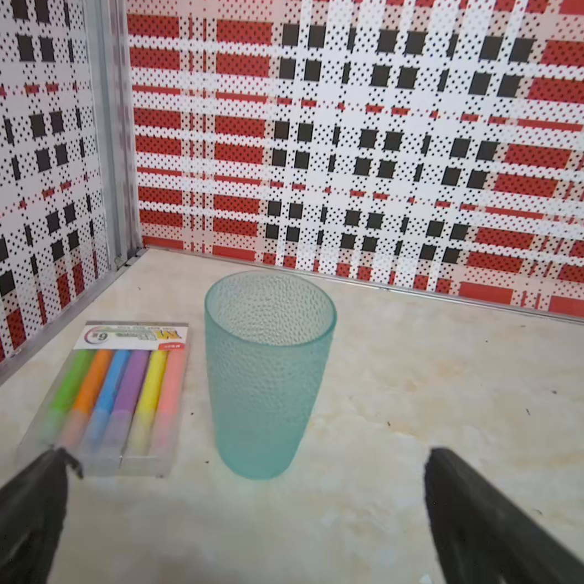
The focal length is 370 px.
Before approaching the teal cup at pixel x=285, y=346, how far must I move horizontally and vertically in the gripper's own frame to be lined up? Move the gripper 0.8 inches to the right and 1.4 inches down.
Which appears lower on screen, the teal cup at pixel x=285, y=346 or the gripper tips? The gripper tips are lower in the frame.
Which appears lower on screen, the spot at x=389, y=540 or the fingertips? In the image, the spot at x=389, y=540 appears lower than the fingertips.
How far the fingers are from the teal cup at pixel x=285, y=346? 3.9 inches, roughly.
